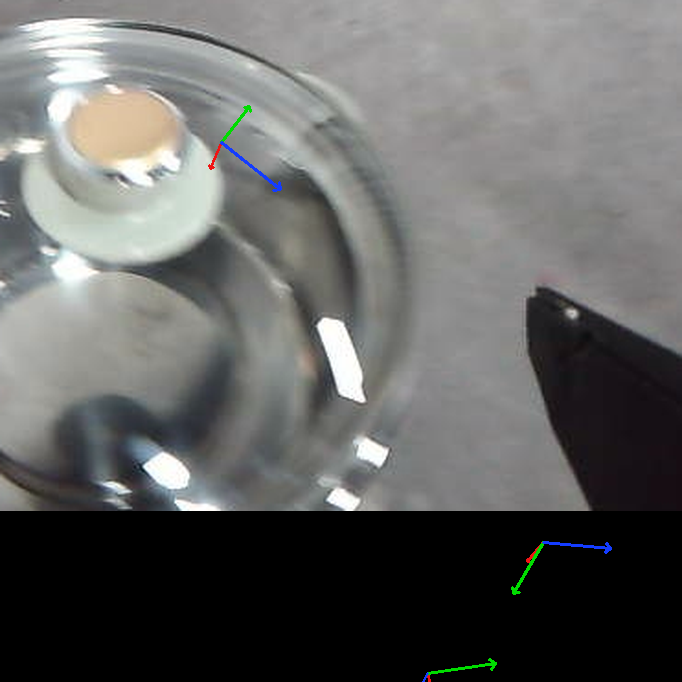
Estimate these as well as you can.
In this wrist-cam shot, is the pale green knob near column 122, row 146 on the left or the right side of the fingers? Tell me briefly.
The pale green knob near column 122, row 146? left.
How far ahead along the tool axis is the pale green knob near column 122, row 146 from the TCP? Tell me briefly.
6.3 in.
